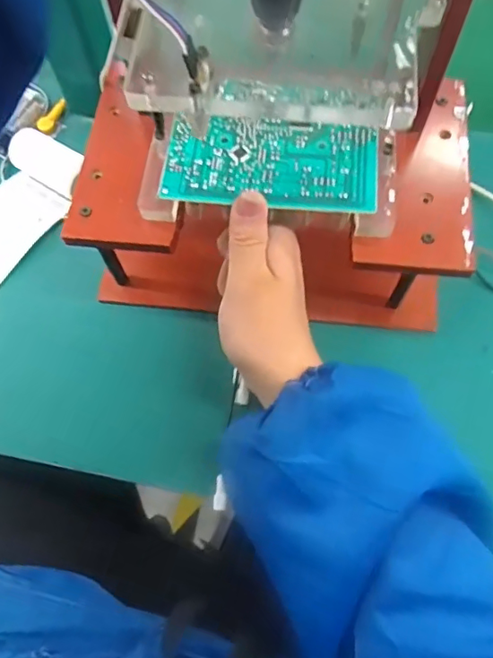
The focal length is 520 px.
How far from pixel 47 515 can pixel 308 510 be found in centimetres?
33.0

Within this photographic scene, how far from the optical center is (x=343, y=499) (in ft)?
0.88

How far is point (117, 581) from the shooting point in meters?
0.48

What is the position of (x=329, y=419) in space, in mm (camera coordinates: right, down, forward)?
(43, 47, 271)

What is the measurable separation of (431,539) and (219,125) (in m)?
0.27

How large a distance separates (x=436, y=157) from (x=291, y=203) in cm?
10.7

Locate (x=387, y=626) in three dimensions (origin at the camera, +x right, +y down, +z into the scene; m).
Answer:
(0.074, 0.156, 0.275)

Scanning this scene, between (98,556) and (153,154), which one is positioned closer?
(153,154)

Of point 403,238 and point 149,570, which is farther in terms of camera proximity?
point 149,570

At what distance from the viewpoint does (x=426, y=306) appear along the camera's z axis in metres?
0.40

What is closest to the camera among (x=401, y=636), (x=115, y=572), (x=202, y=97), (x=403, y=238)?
(x=202, y=97)

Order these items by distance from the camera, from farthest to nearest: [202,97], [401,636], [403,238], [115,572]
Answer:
[115,572] → [403,238] → [401,636] → [202,97]

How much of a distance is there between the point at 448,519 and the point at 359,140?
227mm

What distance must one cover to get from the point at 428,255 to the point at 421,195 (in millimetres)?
44

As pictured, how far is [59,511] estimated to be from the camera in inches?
19.82

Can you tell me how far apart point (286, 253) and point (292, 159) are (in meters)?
0.06

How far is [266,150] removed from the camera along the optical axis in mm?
321

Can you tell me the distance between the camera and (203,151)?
322mm

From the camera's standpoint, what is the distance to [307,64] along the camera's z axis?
291 mm

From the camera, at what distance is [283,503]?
0.28 meters

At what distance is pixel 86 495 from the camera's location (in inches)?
20.13

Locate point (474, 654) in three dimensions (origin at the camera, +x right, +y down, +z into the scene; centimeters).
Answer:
(11.6, 16.5, 26.6)
